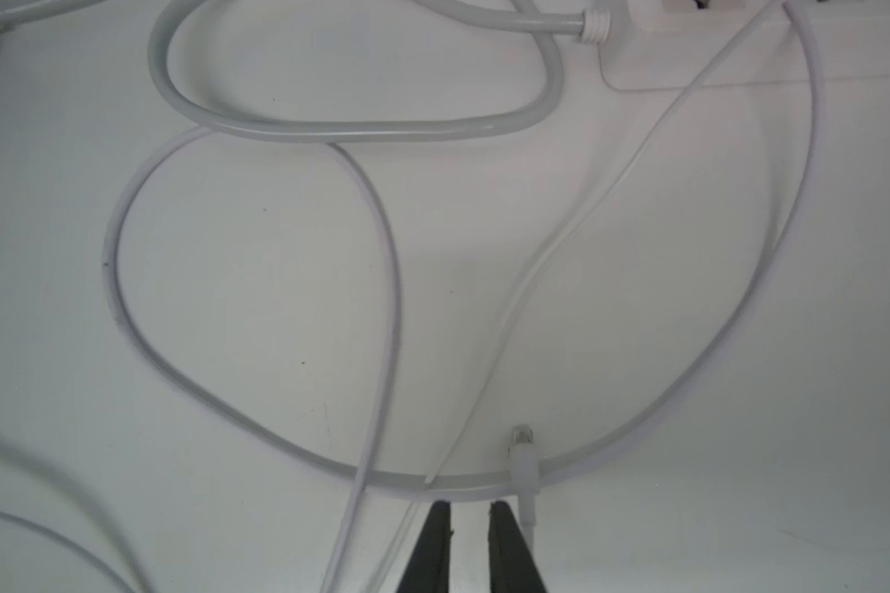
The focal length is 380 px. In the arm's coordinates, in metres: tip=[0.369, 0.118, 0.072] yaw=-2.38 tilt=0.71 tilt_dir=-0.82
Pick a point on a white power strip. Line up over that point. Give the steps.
White power strip: pixel (859, 48)
Where the gripper would land: (470, 480)
Offset right in the picture ≈ 0.174 m
Offset up in the picture ≈ 0.172 m
Picture right, in the arm's axes = (cos(yaw), sin(yaw)) = (cos(-2.38), sin(-2.38)) = (-0.724, -0.690)
Picture up, in the arm's axes = (-sin(yaw), cos(yaw)) = (0.690, -0.724)
Move = offset right × picture right + offset up × picture up = 0.174 × (-0.724, -0.690) + 0.172 × (0.690, -0.724) = (-0.007, -0.245) m
Target = tip + move = (0.369, 0.118) + (-0.007, -0.245) = (0.362, -0.127) m
Length of the move = √((-0.007)² + (-0.245)²) = 0.245 m
Lined up before moving (within 0.02 m)? 0.245 ≥ 0.02, so no
